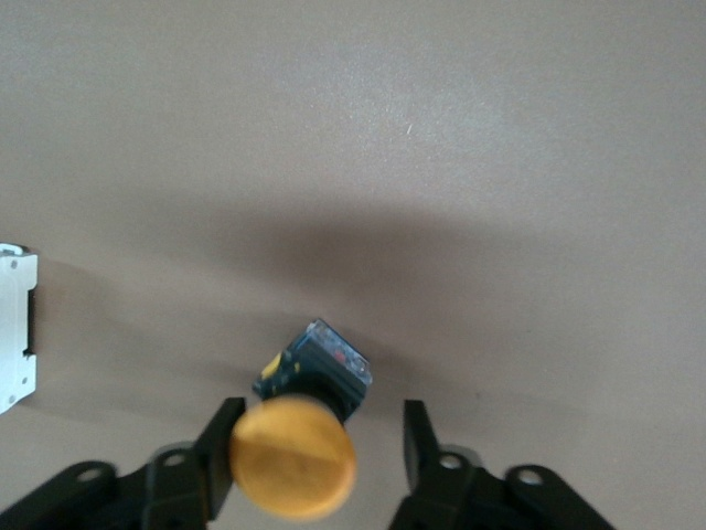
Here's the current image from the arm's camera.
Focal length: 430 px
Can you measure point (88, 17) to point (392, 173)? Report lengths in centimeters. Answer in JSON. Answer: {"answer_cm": 14.5}
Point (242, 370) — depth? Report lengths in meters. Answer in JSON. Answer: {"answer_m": 0.206}
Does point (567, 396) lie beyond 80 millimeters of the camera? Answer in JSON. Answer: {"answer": true}
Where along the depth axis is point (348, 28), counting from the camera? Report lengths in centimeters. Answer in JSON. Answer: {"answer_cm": 17.3}
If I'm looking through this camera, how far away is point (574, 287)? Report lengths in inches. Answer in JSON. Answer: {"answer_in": 7.4}
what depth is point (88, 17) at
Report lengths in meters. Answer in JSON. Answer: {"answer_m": 0.180}
